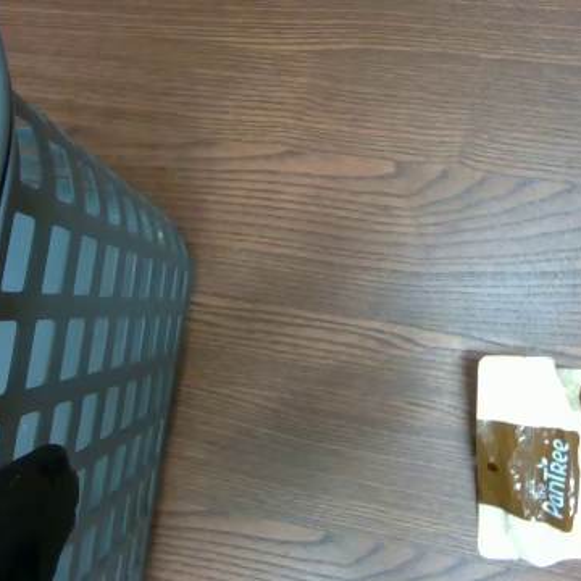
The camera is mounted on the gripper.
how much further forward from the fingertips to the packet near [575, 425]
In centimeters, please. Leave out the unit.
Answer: 21
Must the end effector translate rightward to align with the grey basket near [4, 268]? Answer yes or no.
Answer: no
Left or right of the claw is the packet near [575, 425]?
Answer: right
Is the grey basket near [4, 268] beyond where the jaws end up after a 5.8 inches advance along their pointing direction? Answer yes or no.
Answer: no
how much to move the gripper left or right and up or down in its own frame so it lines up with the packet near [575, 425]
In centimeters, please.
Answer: right by 17 and down by 17
